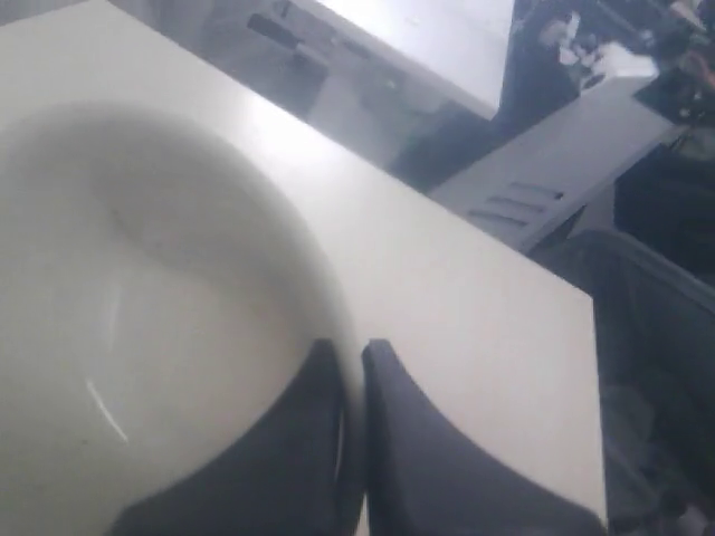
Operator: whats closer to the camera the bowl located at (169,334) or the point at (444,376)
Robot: the bowl located at (169,334)
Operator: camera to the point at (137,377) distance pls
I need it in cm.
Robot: around 15.5 cm
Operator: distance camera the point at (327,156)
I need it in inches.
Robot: around 25.5 in
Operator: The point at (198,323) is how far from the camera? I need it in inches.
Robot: around 6.3 in
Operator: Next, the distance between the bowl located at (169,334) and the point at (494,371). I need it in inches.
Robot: around 16.3 in
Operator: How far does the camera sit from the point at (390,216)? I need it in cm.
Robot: around 61.7 cm
